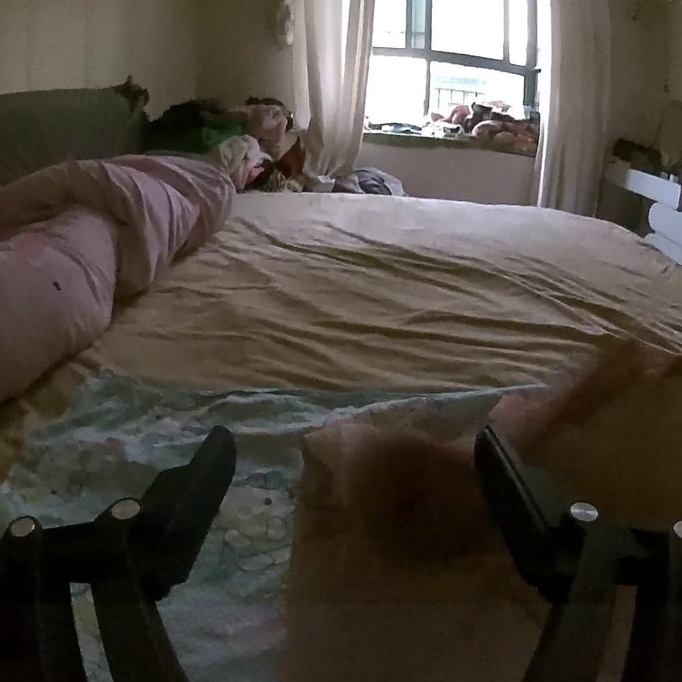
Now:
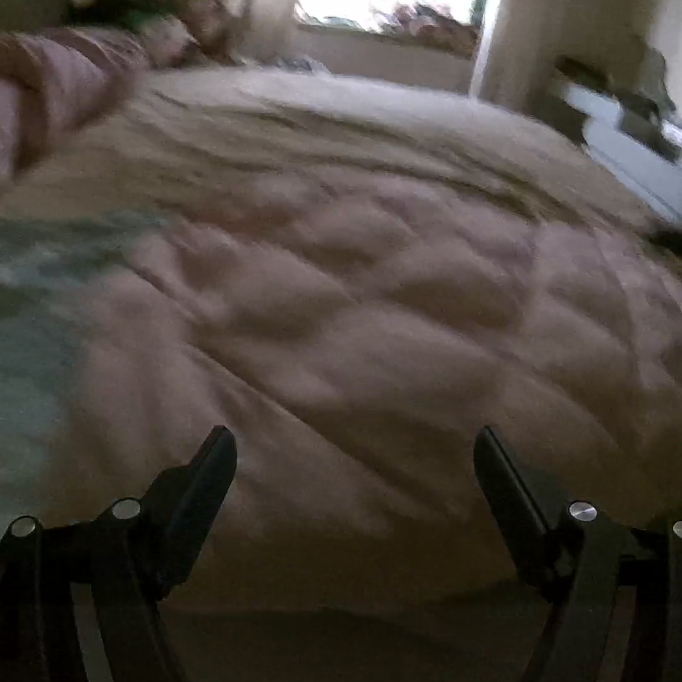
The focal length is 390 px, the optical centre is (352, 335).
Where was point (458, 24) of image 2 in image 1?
[515, 120]
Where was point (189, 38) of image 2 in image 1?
[266, 157]
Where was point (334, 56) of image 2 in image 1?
[403, 167]
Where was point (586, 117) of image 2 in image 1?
[648, 202]
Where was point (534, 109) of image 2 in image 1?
[598, 201]
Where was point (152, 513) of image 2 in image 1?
on the gripper
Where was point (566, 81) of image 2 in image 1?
[624, 166]
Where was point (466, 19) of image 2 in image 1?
[521, 115]
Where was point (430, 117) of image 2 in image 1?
[517, 243]
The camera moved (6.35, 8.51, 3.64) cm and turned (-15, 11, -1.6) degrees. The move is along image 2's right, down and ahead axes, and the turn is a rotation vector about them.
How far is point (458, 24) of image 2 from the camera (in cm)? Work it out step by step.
Match in image 1: (515, 120)
Lens distortion: too large to triangulate
Estimated depth ~ 189.1 cm
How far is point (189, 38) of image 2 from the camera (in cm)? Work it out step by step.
Match in image 1: (266, 157)
Lens distortion: too large to triangulate
Estimated depth ~ 129.7 cm
